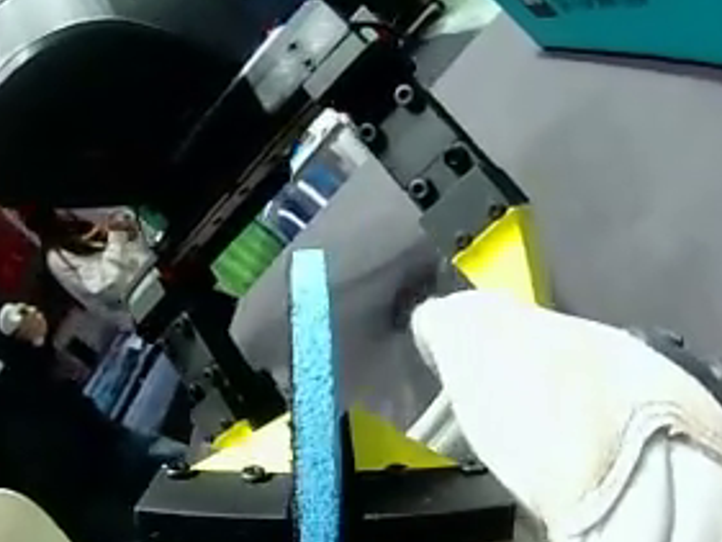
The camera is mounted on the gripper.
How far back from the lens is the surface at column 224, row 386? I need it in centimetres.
The depth is 17.4 centimetres.
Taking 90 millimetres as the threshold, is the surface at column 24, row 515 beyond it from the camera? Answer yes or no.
yes
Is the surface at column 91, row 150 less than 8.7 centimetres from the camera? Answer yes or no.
no
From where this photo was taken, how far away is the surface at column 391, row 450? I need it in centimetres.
Roughly 9.9 centimetres.
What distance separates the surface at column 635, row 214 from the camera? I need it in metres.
Close to 0.247 metres.
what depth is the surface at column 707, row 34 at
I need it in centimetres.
22.3 centimetres or so.
